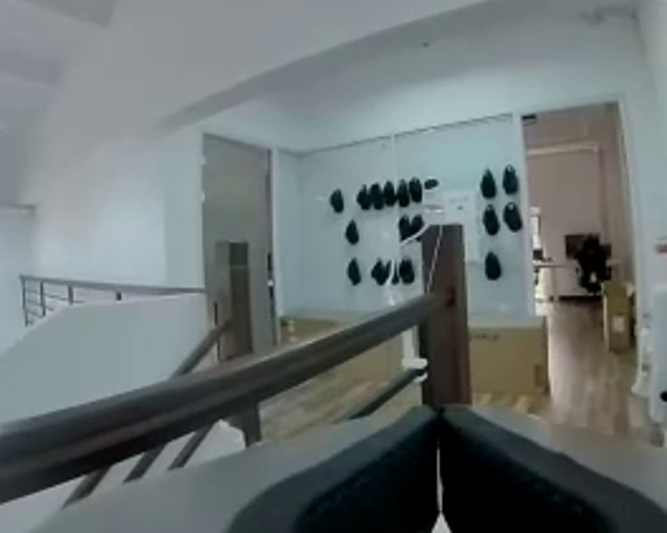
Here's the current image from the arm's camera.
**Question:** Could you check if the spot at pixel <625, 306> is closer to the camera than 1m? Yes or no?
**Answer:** No

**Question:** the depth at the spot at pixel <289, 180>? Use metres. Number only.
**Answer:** 4.19

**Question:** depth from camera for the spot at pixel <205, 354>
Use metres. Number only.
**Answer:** 2.21

